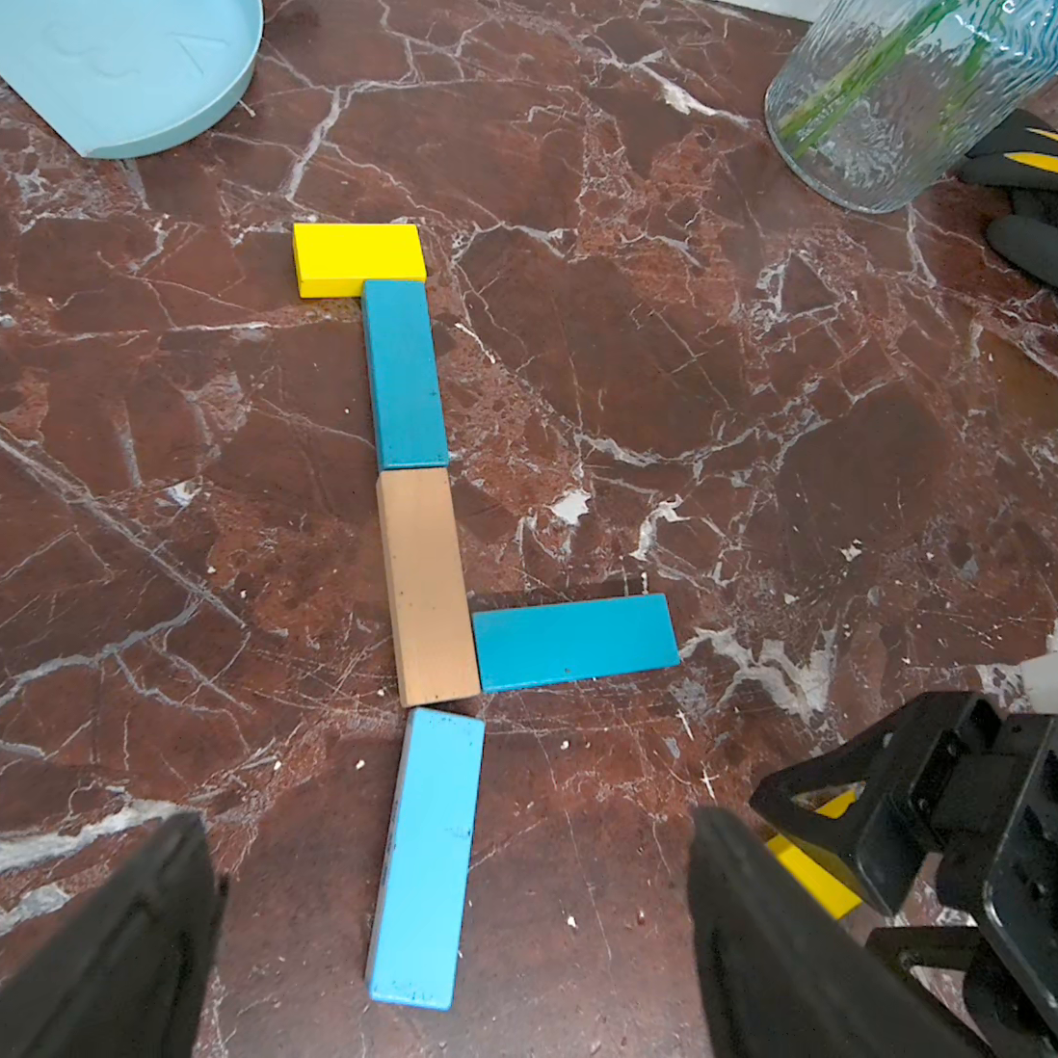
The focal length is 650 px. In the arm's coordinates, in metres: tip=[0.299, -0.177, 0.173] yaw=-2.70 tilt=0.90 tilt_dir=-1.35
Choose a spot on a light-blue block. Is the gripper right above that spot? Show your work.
Light-blue block: at (436, 795)
Spot straight below the gripper: (332, 802)
Gap right in the picture ≈ 0.035 m
Gap up in the picture ≈ 0.002 m
Picture right, in the arm's axes = (cos(yaw), sin(yaw)) = (cos(-2.70), sin(-2.70)) = (-0.904, -0.427)
Picture up, in the arm's axes = (-sin(yaw), cos(yaw)) = (0.427, -0.904)
Move = gap right * picture right + gap up * picture up = 0.035 * (-0.904, -0.427) + 0.002 * (0.427, -0.904) = (-0.031, -0.017) m
New position = tip + move = (0.299, -0.177) + (-0.031, -0.017) = (0.268, -0.194) m
Distance to move = sqrt((-0.031)^2 + (-0.017)^2) = 0.035 m
Lined up (within 0.02 m)? 0.035 >= 0.02, so no
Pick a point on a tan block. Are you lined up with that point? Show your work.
Tan block: at (436, 654)
Spot straight below the gripper: (332, 802)
Gap right in the picture ≈ 0.036 m
Gap up in the picture ≈ 0.050 m
Picture right, in the arm's axes = (cos(yaw), sin(yaw)) = (cos(-2.70), sin(-2.70)) = (-0.904, -0.427)
Picture up, in the arm's axes = (-sin(yaw), cos(yaw)) = (0.427, -0.904)
Move = gap right * picture right + gap up * picture up = 0.036 * (-0.904, -0.427) + 0.050 * (0.427, -0.904) = (-0.011, -0.061) m
New position = tip + move = (0.299, -0.177) + (-0.011, -0.061) = (0.288, -0.238) m
Distance to move = sqrt((-0.011)^2 + (-0.061)^2) = 0.062 m
Lined up (within 0.02 m)? 0.062 >= 0.02, so no
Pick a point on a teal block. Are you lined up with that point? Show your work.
Teal block: at (397, 321)
Spot straight below the gripper: (332, 802)
Gap right in the picture ≈ 0.016 m
Gap up in the picture ≈ 0.190 m
Picture right, in the arm's axes = (cos(yaw), sin(yaw)) = (cos(-2.70), sin(-2.70)) = (-0.904, -0.427)
Picture up, in the arm's axes = (-sin(yaw), cos(yaw)) = (0.427, -0.904)
Move = gap right * picture right + gap up * picture up = 0.016 * (-0.904, -0.427) + 0.190 * (0.427, -0.904) = (0.067, -0.179) m
New position = tip + move = (0.299, -0.177) + (0.067, -0.179) = (0.366, -0.356) m
Distance to move = sqrt(0.067^2 + (-0.179)^2) = 0.191 m
Lined up (within 0.02 m)? 0.191 >= 0.02, so no
